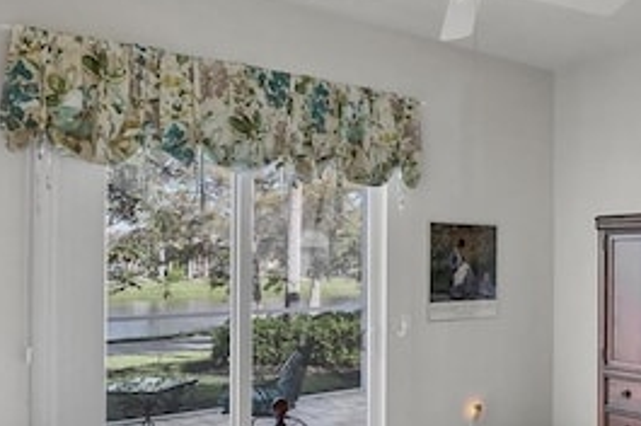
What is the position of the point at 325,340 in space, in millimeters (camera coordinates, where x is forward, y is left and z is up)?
(4691, -51, -759)

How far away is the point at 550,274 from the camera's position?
18.3 feet

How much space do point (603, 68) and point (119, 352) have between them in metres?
3.59

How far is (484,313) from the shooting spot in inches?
205

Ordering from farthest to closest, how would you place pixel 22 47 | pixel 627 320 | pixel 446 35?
pixel 627 320, pixel 22 47, pixel 446 35

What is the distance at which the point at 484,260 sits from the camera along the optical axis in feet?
17.1

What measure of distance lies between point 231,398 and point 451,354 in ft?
4.90

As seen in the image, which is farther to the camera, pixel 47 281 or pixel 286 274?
pixel 286 274

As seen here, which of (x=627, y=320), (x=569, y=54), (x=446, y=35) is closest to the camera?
(x=446, y=35)

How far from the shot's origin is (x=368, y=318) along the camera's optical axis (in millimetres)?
4857

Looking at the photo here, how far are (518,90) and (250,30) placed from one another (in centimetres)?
206

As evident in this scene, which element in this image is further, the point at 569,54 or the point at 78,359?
the point at 569,54

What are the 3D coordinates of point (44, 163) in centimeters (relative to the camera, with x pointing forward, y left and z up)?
(383, 118, 21)

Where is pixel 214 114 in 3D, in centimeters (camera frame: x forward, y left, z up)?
(417, 50, 49)

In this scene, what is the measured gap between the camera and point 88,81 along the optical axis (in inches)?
152

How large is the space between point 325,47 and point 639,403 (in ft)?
9.15

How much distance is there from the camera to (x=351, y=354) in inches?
189

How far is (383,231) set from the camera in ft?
15.9

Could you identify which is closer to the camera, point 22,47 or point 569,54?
point 22,47

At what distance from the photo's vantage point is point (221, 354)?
14.2ft

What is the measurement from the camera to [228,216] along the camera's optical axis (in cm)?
437

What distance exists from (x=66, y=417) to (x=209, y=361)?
29.2 inches

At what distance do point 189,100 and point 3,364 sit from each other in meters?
1.46
